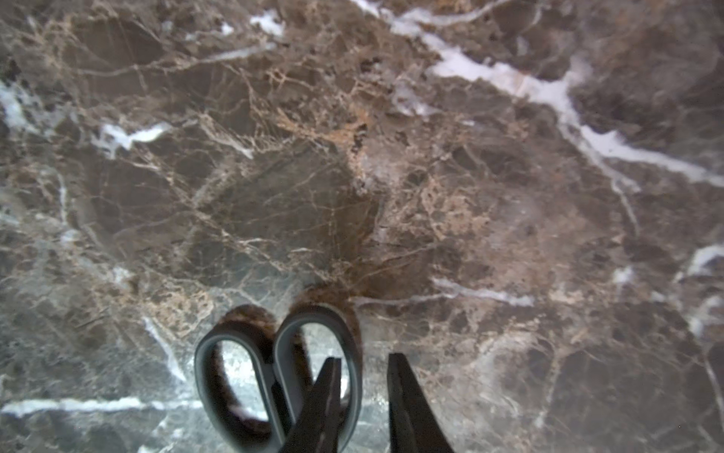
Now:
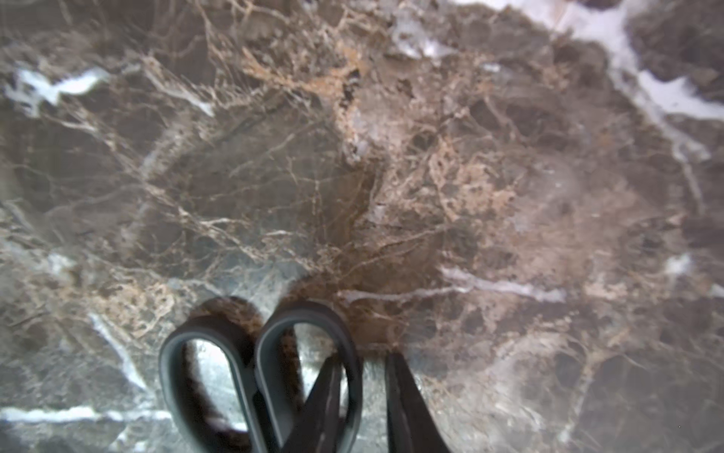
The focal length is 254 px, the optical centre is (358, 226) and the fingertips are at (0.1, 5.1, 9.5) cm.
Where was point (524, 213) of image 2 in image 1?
[497, 233]
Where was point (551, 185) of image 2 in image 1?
[518, 212]
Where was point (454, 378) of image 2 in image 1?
[445, 371]
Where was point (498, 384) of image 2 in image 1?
[482, 376]
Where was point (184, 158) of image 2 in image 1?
[227, 191]
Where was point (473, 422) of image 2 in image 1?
[461, 410]
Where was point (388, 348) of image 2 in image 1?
[389, 346]
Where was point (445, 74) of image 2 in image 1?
[433, 128]
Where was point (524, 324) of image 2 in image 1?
[501, 325]
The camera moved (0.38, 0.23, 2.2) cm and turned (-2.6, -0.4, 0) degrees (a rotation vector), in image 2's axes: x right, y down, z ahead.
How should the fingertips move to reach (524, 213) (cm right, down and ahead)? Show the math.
Match in image 1: (497, 233)
Lens distortion: small
Without the rotation = (497, 233) rotated by (2.6, 0.4, 0) degrees = (499, 221)
Parallax in x = 499 - 524 = -25 px
Pixels from centre = 499 - 358 = 141 px
Depth = (focal length · move right - pixels from centre · move ahead) / parallax = (254 · 0.38 - 141 · 2.2) / (-25) = (96.52 - 310.2) / (-25) = -213.68 / (-25) = 8.5 cm
Right of the camera = (x - centre x) · depth / focal length = (524 - 358) · 8.5 / 254 = 5.6 cm
Down from the camera = (y - centre y) · depth / focal length = (213 - 226) · 8.5 / 254 = -0.4 cm
Offset = (right, down, depth) - fingertips = (5.6, -0.4, 8.5) - (0.1, 5.1, 9.5) = (5.5, -5.5, -1.0) cm
Between the fingers? no
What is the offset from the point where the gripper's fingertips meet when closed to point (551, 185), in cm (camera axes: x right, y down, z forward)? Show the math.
Match in image 1: (518, 212)
Lens distortion: small
Without the rotation = (518, 212) rotated by (2.6, 0.4, 0) degrees = (521, 200)
Parallax in x = 521 - 551 = -30 px
Pixels from centre = 521 - 358 = 163 px
Depth = (focal length · move right - pixels from centre · move ahead) / parallax = (254 · 0.38 - 163 · 2.2) / (-30) = (96.52 - 358.6) / (-30) = -262.08 / (-30) = 8.7 cm
Right of the camera = (x - centre x) · depth / focal length = (551 - 358) · 8.7 / 254 = 6.6 cm
Down from the camera = (y - centre y) · depth / focal length = (185 - 226) · 8.7 / 254 = -1.4 cm
Offset = (right, down, depth) - fingertips = (6.6, -1.4, 8.7) - (0.1, 5.1, 9.5) = (6.5, -6.5, -0.8) cm
Between the fingers? no
